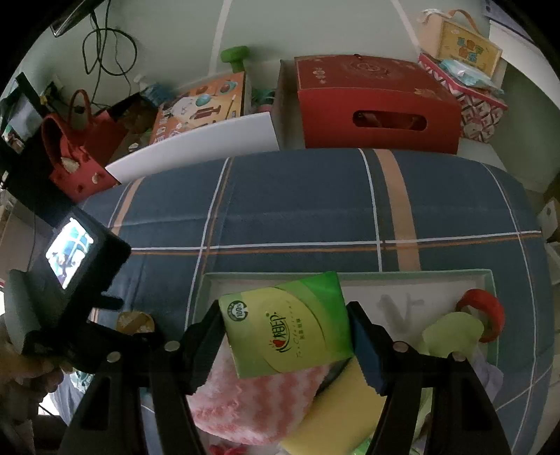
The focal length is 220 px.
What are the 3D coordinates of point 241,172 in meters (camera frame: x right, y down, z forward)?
(-0.059, -0.103, 0.284)

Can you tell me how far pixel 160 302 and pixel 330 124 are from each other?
37.4 cm

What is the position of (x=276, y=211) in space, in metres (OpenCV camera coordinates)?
(-0.009, -0.040, 0.245)

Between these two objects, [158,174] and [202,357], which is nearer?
[202,357]

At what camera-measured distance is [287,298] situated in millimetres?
103

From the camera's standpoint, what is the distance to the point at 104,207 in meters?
0.335

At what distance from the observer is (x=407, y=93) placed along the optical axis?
0.845 ft

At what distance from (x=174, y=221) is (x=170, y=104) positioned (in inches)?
13.59

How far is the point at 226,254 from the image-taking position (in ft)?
0.768

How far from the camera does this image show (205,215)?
263 millimetres

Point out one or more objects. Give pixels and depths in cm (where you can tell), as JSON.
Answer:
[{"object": "red box", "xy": [377, 105], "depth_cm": 28.5}, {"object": "yellow sponge", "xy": [335, 410], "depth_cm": 11.3}, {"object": "red bag", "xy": [74, 158]}, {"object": "green tissue pack", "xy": [286, 326], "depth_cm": 9.9}, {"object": "pink-and-white fluffy cloth", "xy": [252, 403], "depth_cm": 10.3}, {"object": "green-rimmed tray", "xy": [402, 275], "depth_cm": 16.6}]

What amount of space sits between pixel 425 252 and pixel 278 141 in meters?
0.274

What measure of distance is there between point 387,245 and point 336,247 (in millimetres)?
54

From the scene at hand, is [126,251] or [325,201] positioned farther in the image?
[325,201]

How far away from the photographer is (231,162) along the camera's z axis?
0.978 ft

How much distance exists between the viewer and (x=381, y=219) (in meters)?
0.218

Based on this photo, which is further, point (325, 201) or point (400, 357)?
point (325, 201)

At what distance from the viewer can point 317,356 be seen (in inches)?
3.76
